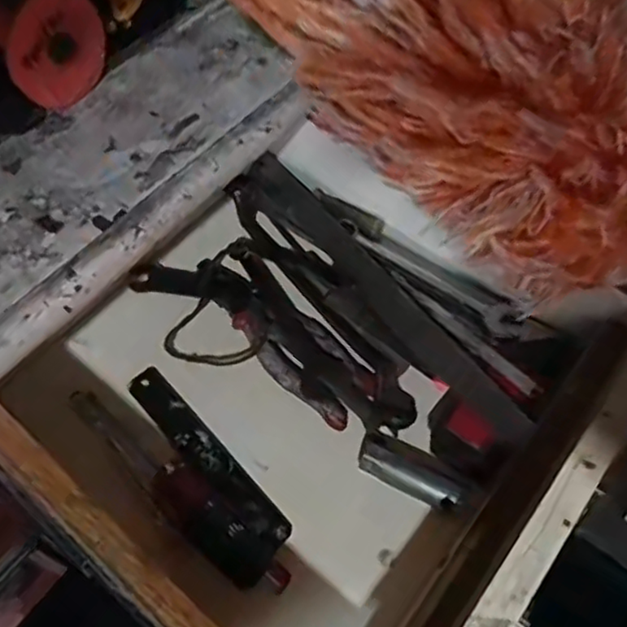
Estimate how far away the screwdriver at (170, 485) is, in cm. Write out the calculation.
Opposite edges: (82, 391), (285, 587)
Actual size parallel to the image plane ≈ 18.7 cm
Size in the image = √((285 − 82)² + (587 − 391)²) = 282 px
Focal length ≈ 630 px
Distance from the camera = focal length × actual size ÷ size in the image = 630 × 18.7 ÷ 282 = 41.8 cm
